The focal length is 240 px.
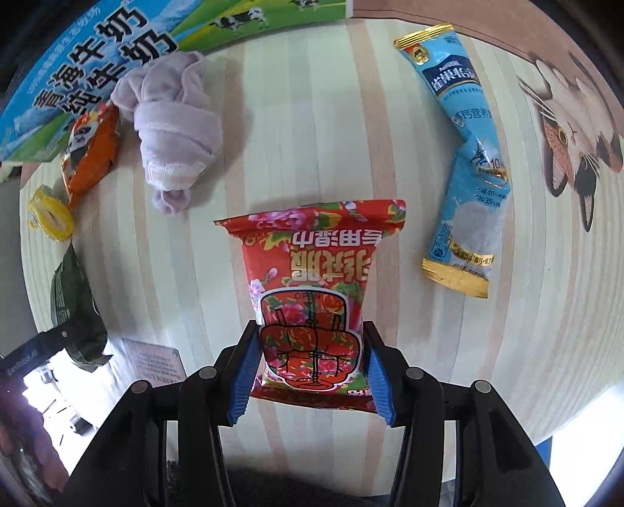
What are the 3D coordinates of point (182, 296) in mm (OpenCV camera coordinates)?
(-88, 22, 149)

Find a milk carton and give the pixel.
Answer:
[77,66]

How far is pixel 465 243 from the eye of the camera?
0.385 ft

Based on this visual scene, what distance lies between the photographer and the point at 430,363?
0.140m

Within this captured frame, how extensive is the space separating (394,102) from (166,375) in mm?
266

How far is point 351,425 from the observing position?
0.512ft

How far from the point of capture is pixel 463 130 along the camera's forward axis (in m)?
0.101

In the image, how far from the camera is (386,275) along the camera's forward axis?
13.3 centimetres

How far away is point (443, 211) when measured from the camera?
120 mm

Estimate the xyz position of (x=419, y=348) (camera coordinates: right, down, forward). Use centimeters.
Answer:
(7.2, 5.5, 13.9)

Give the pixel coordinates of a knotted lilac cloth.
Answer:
[175, 121]

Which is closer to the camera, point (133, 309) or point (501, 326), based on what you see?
point (501, 326)

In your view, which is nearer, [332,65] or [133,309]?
[332,65]

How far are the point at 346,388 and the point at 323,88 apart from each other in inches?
6.48

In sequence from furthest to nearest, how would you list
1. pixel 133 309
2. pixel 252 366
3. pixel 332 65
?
pixel 133 309
pixel 332 65
pixel 252 366

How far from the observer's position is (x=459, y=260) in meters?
0.119

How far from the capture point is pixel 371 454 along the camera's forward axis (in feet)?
0.531

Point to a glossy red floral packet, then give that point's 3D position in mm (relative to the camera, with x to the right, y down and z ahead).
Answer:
[312,285], at (1, 8, 93)

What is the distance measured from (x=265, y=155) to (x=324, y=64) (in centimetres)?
7.3

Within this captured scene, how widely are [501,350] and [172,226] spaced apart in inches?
10.14
